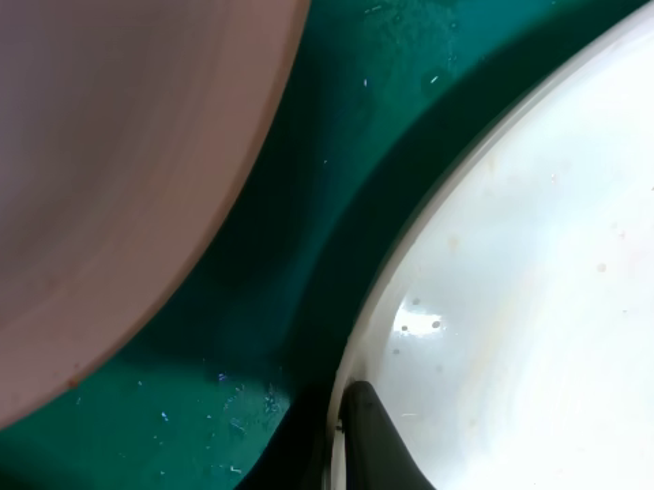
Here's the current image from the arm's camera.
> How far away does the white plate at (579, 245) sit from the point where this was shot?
About 92 millimetres.
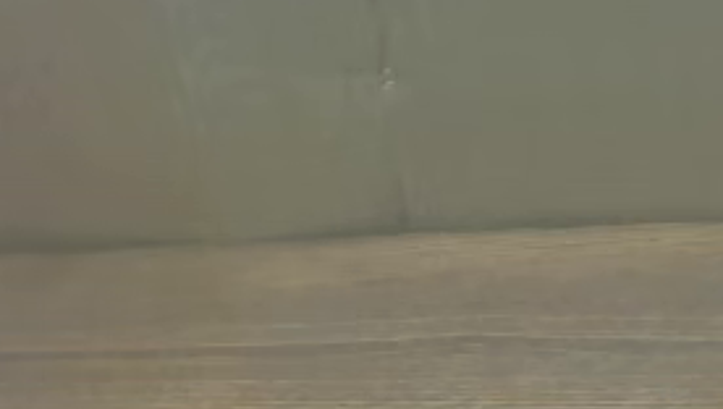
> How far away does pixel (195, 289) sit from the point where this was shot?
About 622 millimetres.
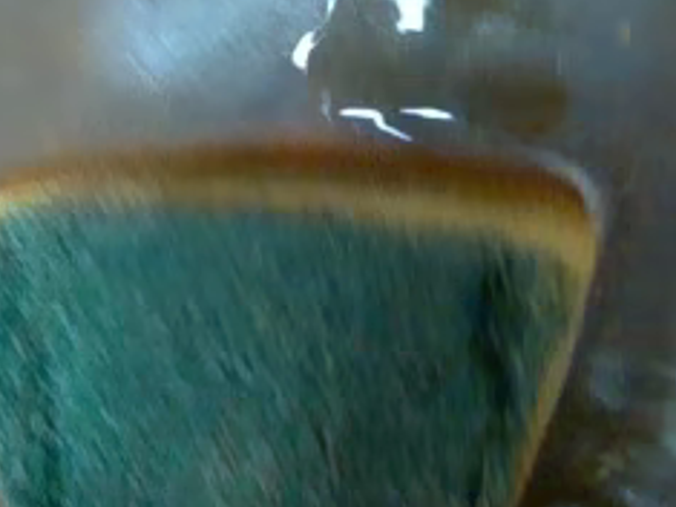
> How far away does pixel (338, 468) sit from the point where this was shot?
About 93 millimetres.
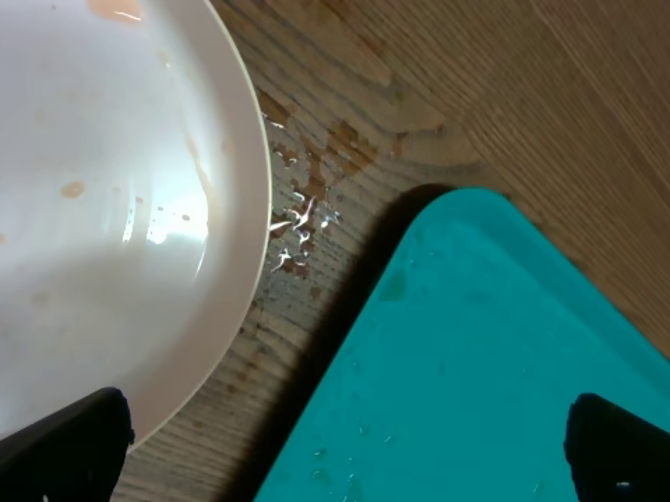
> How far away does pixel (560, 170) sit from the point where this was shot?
About 267 millimetres.
